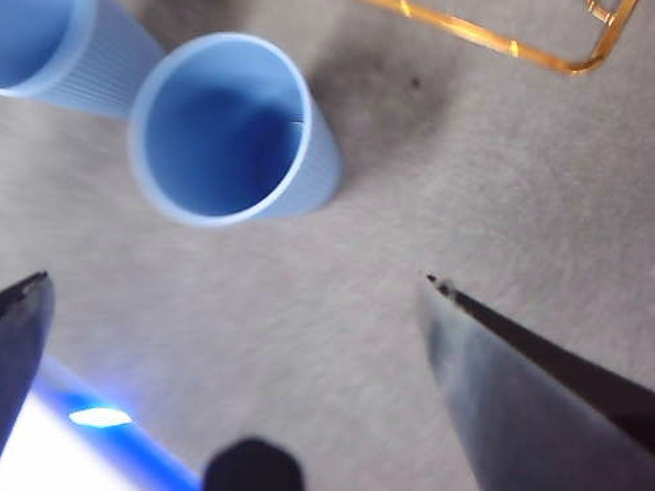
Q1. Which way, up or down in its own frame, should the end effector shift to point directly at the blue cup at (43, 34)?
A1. Up.

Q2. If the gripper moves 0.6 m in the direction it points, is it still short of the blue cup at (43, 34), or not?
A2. No.

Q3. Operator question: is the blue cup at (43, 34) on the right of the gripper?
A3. No.

